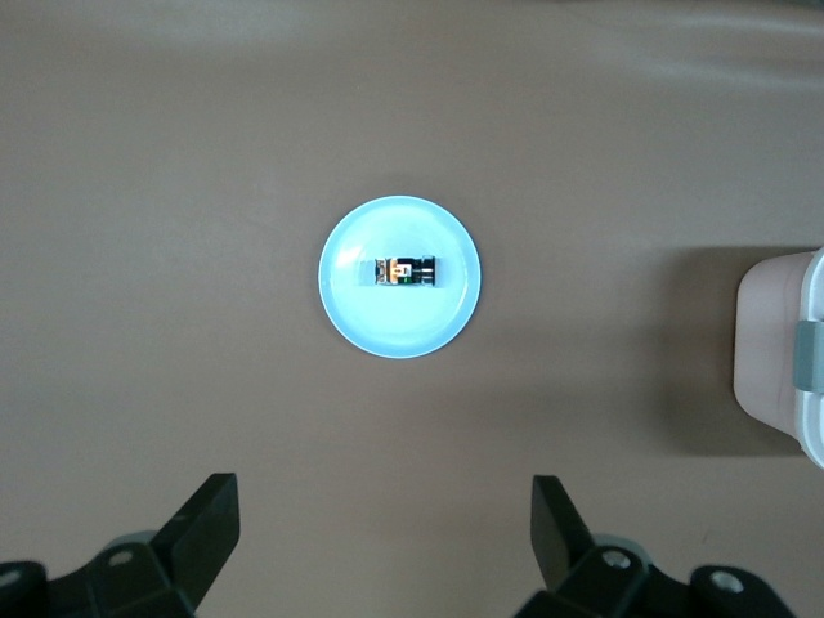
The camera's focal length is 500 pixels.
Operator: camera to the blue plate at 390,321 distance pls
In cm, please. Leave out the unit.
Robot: 58.7
